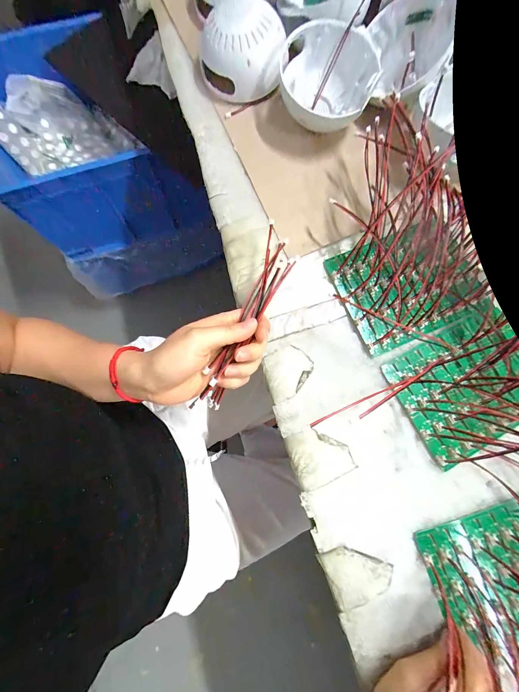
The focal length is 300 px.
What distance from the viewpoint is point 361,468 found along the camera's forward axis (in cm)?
30.9

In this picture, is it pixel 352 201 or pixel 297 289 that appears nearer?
pixel 297 289

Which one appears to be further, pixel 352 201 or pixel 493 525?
pixel 352 201

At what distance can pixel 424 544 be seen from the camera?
29.8 cm

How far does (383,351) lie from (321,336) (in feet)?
0.230

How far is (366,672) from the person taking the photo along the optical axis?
0.918 feet

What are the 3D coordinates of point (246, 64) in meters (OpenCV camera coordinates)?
(-0.015, -0.316, 0.333)

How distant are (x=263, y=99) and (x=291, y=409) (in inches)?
14.94

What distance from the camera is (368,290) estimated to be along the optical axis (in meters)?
0.336

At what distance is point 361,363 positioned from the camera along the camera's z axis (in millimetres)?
331

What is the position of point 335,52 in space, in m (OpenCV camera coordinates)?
(0.089, -0.342, 0.346)

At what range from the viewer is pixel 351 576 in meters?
0.291

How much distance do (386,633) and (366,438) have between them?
180mm

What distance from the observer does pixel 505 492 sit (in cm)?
31.3

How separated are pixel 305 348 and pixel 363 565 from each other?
0.732 ft

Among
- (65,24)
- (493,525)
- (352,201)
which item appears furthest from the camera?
(65,24)

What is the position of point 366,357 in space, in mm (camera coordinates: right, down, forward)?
(120, 13, 332)

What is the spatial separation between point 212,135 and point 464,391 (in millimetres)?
423

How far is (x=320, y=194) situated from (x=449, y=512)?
38.9 cm

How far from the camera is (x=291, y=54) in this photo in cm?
33.4

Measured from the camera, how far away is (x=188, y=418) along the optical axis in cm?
48.5

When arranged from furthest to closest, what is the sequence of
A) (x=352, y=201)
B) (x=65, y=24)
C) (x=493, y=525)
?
(x=65, y=24) → (x=352, y=201) → (x=493, y=525)
